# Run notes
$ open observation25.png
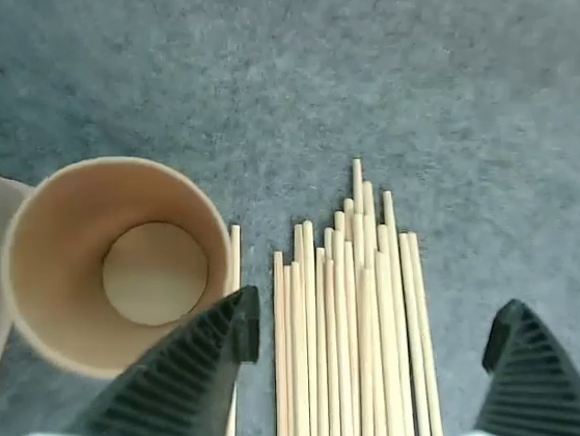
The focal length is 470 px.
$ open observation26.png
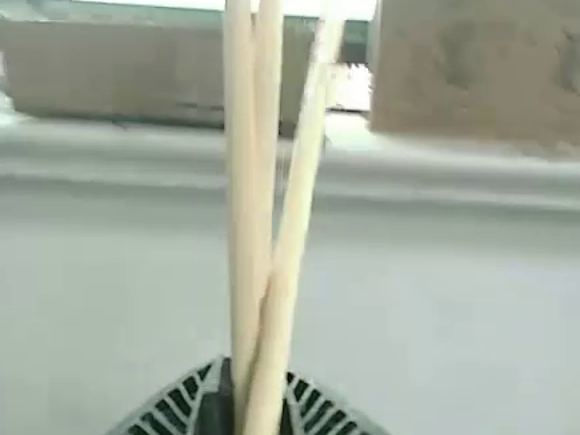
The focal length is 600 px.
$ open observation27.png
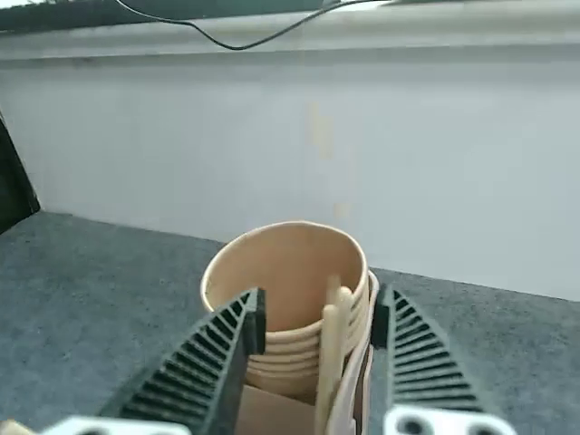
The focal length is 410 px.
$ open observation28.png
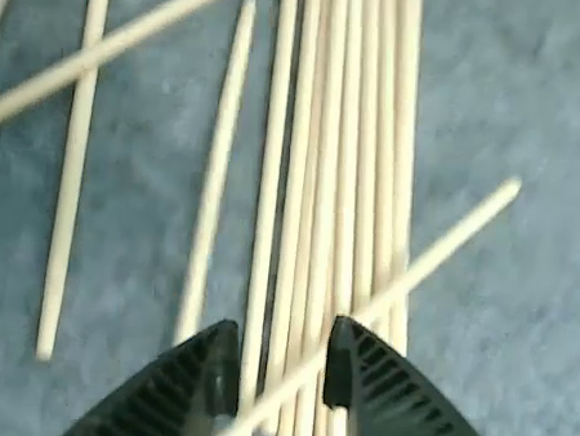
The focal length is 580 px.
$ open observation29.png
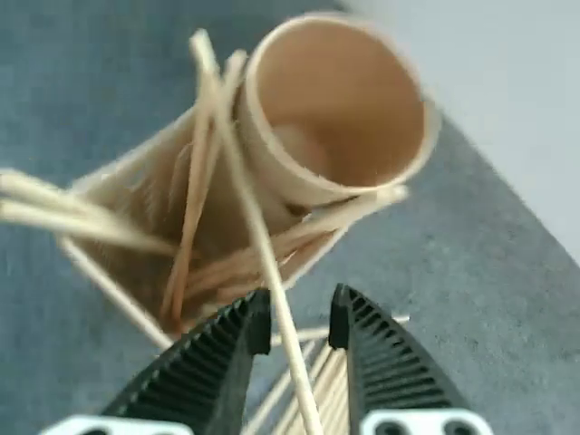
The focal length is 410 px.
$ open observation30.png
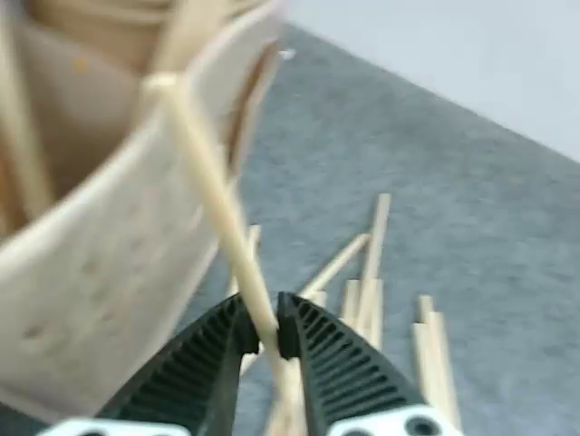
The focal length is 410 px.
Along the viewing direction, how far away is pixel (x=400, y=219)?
around 11.9 inches
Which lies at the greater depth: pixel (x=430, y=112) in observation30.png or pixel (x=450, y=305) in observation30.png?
pixel (x=430, y=112) in observation30.png
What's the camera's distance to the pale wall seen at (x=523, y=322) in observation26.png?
around 16.1 inches
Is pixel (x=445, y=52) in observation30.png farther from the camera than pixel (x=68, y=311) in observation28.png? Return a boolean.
true
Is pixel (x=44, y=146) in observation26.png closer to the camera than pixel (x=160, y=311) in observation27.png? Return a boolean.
true
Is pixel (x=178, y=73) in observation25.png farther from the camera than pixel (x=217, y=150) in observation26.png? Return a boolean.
false
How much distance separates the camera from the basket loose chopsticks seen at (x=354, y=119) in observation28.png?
around 8.7 inches
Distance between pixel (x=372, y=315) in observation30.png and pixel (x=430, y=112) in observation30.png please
around 8.7 inches
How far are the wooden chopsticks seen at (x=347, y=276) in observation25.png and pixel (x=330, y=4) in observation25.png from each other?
around 6.9 inches
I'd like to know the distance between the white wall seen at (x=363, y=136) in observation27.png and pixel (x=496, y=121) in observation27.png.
around 4.9 inches
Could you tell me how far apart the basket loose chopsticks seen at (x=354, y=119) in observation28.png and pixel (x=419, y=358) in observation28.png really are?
around 3.6 inches
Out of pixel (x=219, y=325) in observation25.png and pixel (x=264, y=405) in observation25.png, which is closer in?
pixel (x=219, y=325) in observation25.png
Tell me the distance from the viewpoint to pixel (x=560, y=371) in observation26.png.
around 16.5 inches
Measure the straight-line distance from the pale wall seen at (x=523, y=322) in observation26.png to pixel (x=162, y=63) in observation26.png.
around 11.5 inches
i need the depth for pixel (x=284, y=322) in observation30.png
around 4.6 inches
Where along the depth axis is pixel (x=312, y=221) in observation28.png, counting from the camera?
around 8.3 inches
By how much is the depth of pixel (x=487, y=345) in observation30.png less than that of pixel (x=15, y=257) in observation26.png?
6.3 inches
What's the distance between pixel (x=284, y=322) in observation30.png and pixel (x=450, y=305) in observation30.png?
around 7.2 inches
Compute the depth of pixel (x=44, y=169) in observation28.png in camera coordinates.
around 7.9 inches
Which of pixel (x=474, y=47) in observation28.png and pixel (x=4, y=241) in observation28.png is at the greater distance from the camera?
pixel (x=474, y=47) in observation28.png
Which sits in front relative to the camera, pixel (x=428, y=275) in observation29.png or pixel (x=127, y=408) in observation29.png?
pixel (x=127, y=408) in observation29.png
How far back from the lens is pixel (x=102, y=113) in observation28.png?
around 8.2 inches
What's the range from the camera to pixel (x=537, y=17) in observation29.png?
around 13.1 inches
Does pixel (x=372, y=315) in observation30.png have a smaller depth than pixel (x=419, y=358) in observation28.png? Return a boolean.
false
